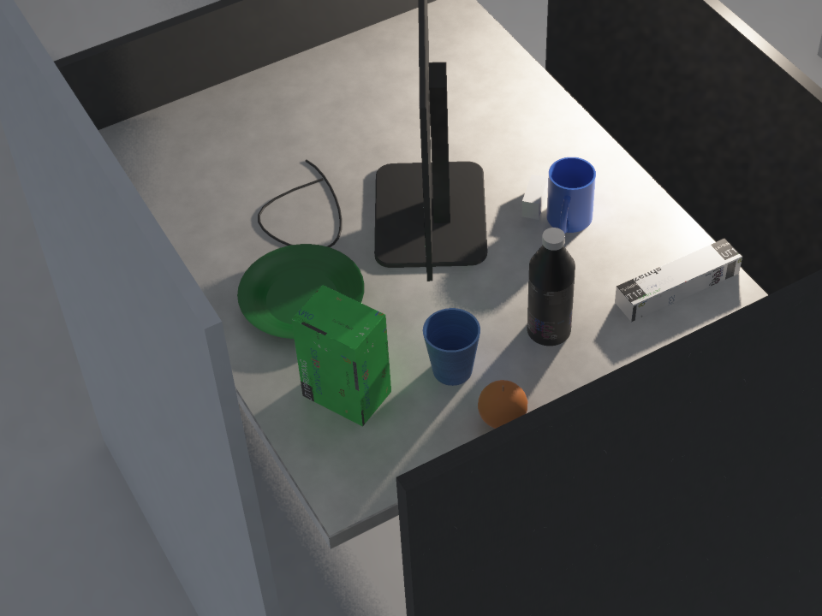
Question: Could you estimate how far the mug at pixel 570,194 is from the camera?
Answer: The camera sees the mug at pixel 570,194 at a depth of 2.23m.

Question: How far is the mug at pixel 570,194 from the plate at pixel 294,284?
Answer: The straight-line distance between the mug at pixel 570,194 and the plate at pixel 294,284 is 0.43m.

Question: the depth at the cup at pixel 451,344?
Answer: As far as I can tell, the cup at pixel 451,344 is 2.13m from the camera.

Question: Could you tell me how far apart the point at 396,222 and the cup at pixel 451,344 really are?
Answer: The Euclidean distance from the point at 396,222 to the cup at pixel 451,344 measures 0.27m.

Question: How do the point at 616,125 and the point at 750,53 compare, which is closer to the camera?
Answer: Depth-wise, of the point at 616,125 and the point at 750,53, the nearer is the point at 750,53.

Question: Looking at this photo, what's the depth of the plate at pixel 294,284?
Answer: From the lens, the plate at pixel 294,284 is about 2.24m away.

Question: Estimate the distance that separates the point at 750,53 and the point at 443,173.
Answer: In the real scene, the point at 750,53 and the point at 443,173 are separated by 0.53m, point to point.

